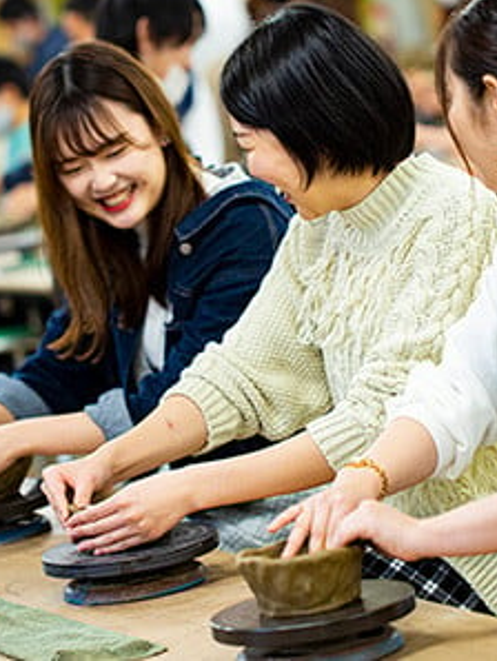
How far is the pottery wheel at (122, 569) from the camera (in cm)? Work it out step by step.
Opposite edges: (44, 572), (218, 541)
Real span ~ 21.0 cm
Span in pixels = sqrt((218 - 44)**2 + (572 - 541)**2) = 177 px
Focal length ~ 1780 px
Distance from the camera = focal length * real span / span in pixels = 1780 * 21.0 / 177 = 211.2 cm
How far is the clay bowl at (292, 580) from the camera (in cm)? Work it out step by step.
Opposite edges: (238, 571), (362, 571)
Real span ~ 11.9 cm
Span in pixels = 362 - 238 = 124 px
Distance from the camera = focal length * real span / span in pixels = 1780 * 11.9 / 124 = 170.8 cm
